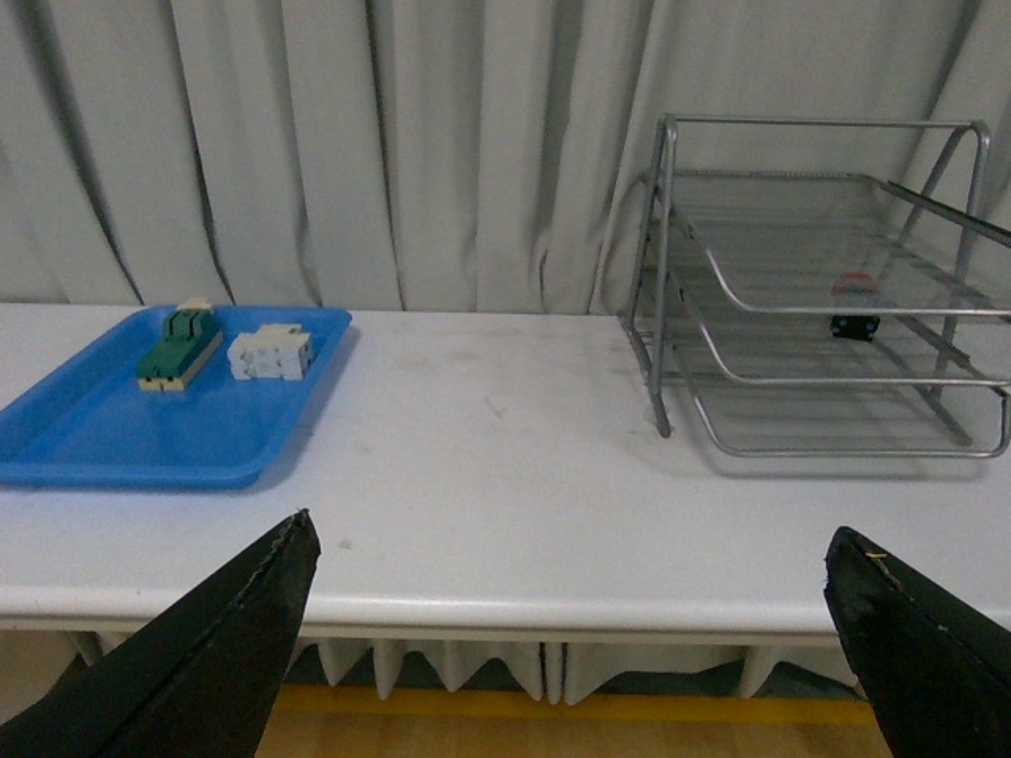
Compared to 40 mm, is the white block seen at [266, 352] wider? yes
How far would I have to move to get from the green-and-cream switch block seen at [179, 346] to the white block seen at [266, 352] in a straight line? 98 mm
